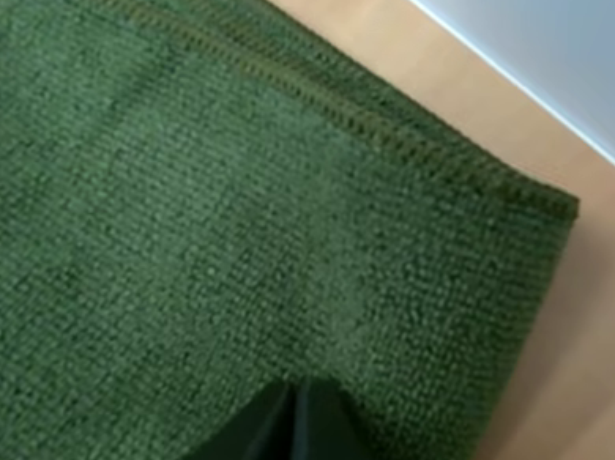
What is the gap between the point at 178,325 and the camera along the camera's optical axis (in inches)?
4.96

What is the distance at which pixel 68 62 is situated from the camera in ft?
0.483

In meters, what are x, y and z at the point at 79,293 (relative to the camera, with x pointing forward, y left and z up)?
(0.133, 0.047, -0.013)

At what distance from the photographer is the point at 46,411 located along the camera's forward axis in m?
0.127

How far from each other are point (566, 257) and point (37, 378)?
11.1 centimetres

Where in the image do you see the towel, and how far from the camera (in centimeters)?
(98,174), 13.9 centimeters

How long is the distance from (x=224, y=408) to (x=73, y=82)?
0.082 metres

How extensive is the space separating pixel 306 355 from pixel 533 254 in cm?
4.8

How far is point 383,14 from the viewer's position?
148 millimetres

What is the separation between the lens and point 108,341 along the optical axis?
0.129 m

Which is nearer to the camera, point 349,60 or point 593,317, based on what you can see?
point 593,317

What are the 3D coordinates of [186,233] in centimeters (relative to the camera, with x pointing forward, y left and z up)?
(13.0, 2.5, -0.1)

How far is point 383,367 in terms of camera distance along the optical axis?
0.113 metres

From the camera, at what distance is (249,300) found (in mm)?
124

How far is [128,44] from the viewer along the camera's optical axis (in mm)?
145

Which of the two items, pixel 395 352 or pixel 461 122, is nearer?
pixel 395 352

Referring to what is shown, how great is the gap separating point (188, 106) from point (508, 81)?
0.236 feet
